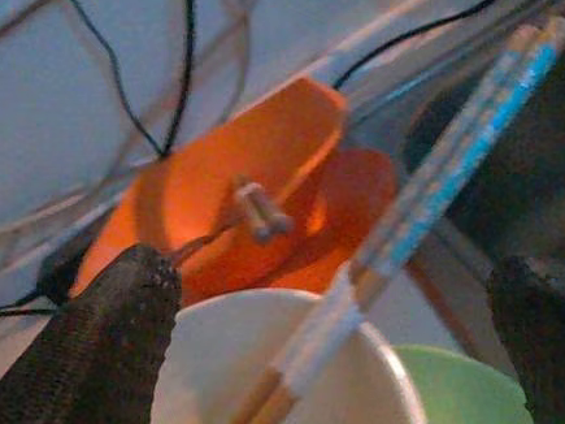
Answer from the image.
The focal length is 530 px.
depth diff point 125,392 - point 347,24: -392 mm.
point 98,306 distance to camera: 78 mm.
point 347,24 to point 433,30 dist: 74 mm.
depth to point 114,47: 427 mm.
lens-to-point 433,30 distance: 462 mm.
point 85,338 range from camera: 71 mm.
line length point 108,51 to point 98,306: 393 mm.
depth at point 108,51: 427 mm.
